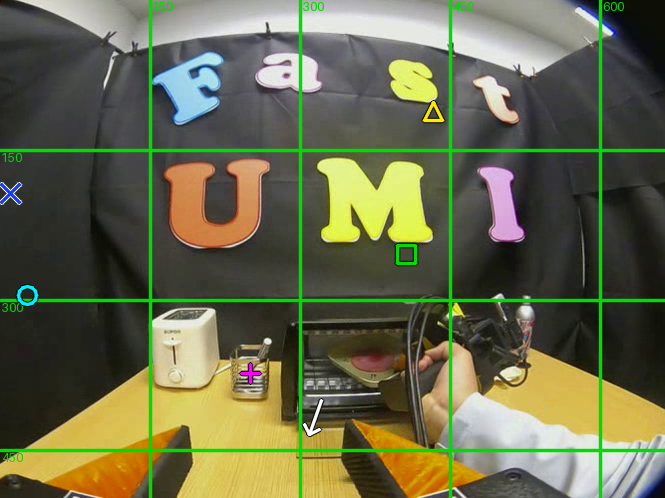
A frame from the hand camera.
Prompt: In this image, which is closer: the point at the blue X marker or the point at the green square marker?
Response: The point at the blue X marker

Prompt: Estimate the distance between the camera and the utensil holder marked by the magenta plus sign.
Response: Approx. 529 millimetres

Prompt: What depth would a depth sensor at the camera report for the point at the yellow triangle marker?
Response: Approx. 969 millimetres

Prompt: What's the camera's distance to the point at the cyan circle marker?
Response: Approx. 471 millimetres

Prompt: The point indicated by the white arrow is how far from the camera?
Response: Approx. 382 millimetres

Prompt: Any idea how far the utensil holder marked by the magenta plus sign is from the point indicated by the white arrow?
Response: Approx. 198 millimetres

